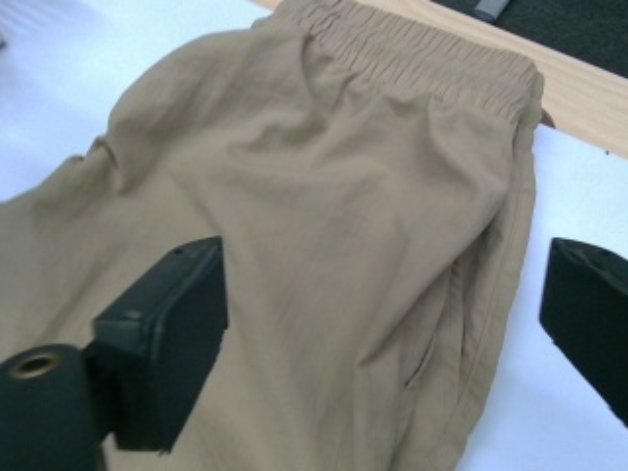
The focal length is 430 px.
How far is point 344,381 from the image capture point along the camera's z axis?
0.188m

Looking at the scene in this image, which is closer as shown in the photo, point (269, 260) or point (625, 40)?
point (269, 260)

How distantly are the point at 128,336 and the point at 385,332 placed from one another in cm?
12.8

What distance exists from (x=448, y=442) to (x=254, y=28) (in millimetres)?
223

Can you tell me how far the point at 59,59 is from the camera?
312 mm

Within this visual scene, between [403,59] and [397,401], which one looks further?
[403,59]

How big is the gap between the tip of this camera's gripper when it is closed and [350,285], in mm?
99

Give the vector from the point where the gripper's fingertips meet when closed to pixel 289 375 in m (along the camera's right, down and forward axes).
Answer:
(-0.028, 0.056, 0.080)

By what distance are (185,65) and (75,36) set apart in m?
0.156

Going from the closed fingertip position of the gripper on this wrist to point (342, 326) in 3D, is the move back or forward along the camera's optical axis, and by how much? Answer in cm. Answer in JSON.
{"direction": "forward", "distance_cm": 8.8}

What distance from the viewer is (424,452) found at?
175mm

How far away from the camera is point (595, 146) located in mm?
251

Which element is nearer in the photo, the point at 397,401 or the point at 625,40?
the point at 397,401

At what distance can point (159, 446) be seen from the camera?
6.8 cm

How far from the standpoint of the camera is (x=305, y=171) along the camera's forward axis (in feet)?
0.761

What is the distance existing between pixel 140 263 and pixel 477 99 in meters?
0.189

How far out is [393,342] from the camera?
179 mm

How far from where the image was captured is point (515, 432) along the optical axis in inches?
7.56

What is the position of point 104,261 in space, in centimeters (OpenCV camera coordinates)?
(-10.3, 1.3, 21.8)

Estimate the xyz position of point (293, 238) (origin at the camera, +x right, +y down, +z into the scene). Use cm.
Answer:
(-1.0, 0.1, 21.8)

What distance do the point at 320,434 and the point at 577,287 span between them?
0.133m

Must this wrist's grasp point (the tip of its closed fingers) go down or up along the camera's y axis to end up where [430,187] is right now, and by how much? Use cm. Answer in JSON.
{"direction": "up", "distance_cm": 3.0}

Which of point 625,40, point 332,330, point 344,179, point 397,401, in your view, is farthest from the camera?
point 625,40

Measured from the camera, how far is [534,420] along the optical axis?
19.3cm

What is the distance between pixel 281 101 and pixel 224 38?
4.2 centimetres

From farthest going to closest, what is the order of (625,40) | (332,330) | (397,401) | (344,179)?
1. (625,40)
2. (344,179)
3. (332,330)
4. (397,401)

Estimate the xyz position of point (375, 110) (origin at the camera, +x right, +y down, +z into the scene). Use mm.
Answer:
(33, -66, 225)
